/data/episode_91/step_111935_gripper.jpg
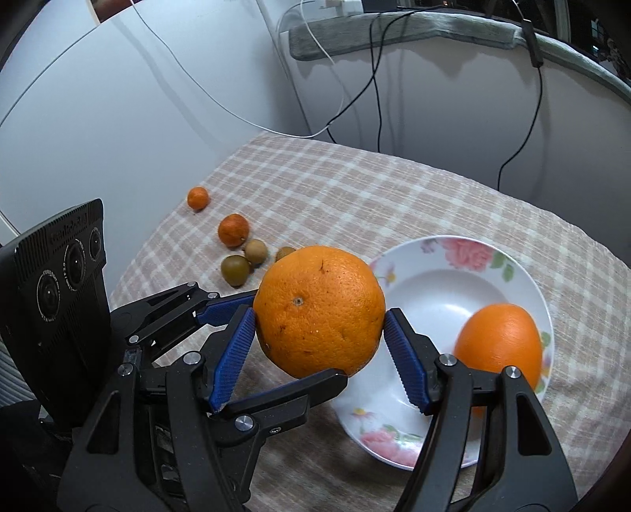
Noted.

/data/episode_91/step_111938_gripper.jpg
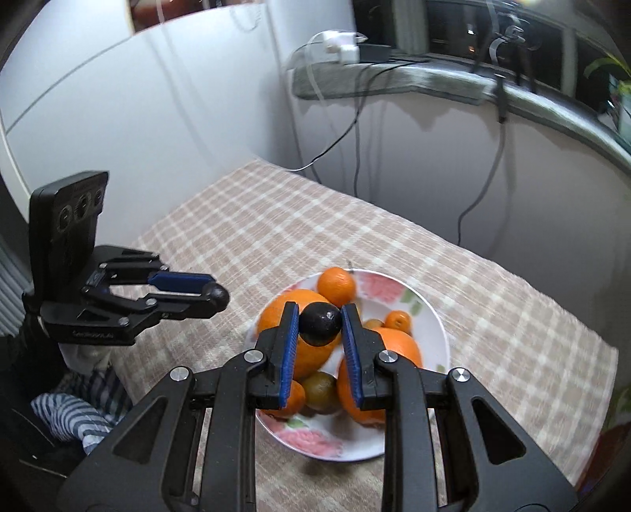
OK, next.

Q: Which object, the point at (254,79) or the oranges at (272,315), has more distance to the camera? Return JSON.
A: {"estimate": "point at (254,79)"}
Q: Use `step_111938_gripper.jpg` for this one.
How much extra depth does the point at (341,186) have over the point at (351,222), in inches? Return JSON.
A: {"estimate_in": 10.9}
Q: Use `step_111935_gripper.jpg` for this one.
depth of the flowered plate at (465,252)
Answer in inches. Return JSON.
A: {"estimate_in": 6.9}
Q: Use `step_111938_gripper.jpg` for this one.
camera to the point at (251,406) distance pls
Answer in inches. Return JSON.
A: {"estimate_in": 2.4}
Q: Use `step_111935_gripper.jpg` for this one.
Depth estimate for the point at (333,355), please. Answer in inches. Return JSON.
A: {"estimate_in": 3.9}
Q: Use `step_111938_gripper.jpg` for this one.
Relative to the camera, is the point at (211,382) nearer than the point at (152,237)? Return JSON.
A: {"estimate": true}
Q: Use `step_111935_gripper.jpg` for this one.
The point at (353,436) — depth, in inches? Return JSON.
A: {"estimate_in": 4.7}
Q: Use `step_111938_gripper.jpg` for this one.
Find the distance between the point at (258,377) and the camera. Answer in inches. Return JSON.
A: {"estimate_in": 2.9}
